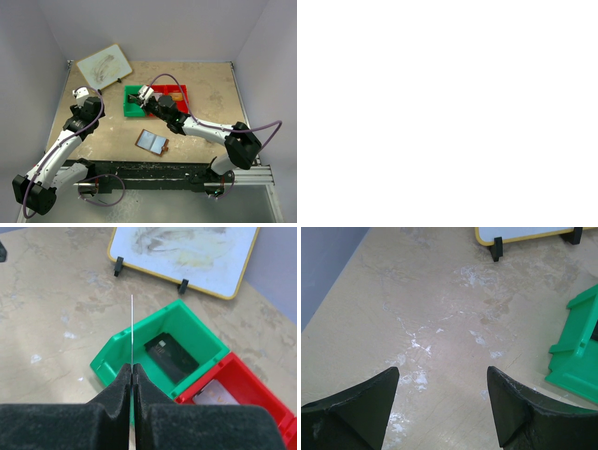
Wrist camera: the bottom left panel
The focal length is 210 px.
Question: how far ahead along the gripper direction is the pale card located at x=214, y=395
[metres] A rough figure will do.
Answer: 0.07m or so.

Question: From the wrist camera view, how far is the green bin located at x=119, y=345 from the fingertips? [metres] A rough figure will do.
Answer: approx 0.17m

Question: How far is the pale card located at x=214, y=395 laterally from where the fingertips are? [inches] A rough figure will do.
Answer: It comes to 5in right.

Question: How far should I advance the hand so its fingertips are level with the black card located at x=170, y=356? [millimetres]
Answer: I'd say 140mm.

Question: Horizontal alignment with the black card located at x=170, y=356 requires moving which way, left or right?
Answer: My answer: right.

